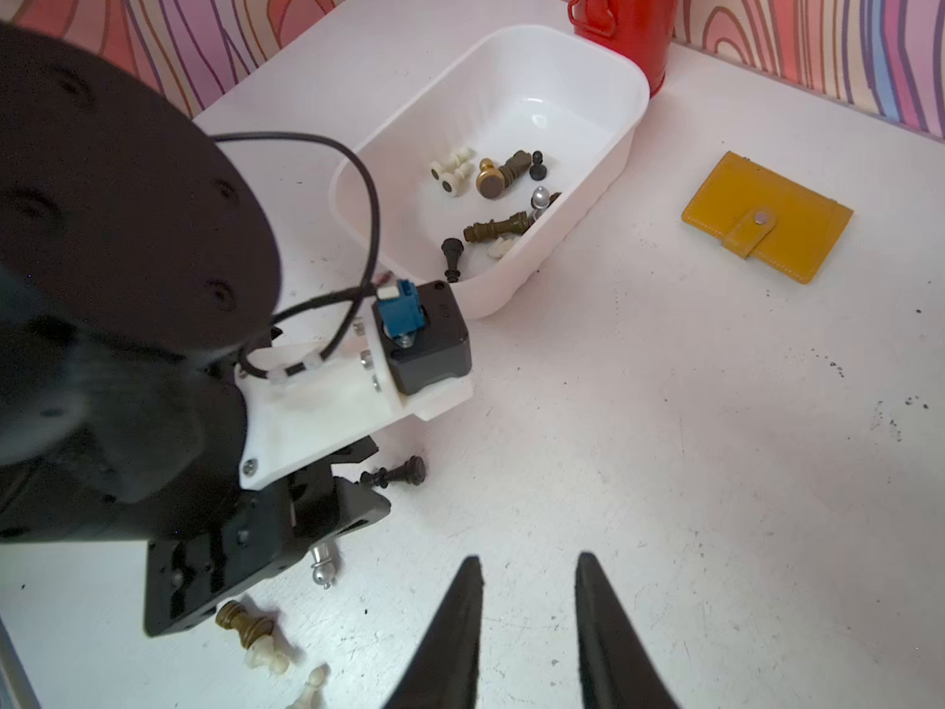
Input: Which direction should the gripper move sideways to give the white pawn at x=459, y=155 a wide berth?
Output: Right
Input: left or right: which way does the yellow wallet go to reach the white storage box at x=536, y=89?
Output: Left
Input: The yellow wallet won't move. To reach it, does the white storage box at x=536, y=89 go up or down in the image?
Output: Down
